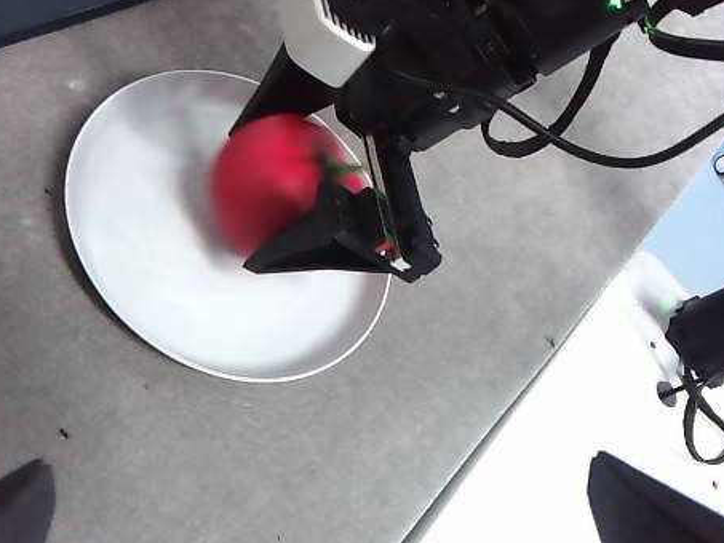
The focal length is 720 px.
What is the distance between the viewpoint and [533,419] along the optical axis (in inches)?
18.29

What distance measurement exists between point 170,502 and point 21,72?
0.771 ft

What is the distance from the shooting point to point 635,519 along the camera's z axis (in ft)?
0.345

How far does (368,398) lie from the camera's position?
16.03 inches

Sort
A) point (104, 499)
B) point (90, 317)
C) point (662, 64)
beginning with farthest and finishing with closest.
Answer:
point (662, 64) > point (90, 317) > point (104, 499)

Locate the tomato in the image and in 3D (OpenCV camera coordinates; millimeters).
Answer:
(266, 181), at (-46, -43, 345)

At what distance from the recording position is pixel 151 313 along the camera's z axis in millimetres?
356

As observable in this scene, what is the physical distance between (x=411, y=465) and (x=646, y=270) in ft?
0.961

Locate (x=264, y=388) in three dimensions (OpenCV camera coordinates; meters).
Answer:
(-0.051, 0.062, 0.376)

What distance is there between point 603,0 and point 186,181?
0.745 ft

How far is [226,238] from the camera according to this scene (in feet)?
1.301

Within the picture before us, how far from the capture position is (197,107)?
1.373 ft

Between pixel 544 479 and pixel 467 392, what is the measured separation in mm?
72

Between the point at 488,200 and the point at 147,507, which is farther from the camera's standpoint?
the point at 488,200

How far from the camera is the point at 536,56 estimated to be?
0.966ft

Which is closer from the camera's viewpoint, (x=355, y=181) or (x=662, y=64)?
(x=355, y=181)

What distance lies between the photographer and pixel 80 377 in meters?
0.330

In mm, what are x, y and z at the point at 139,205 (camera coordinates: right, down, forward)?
(-116, -35, 377)
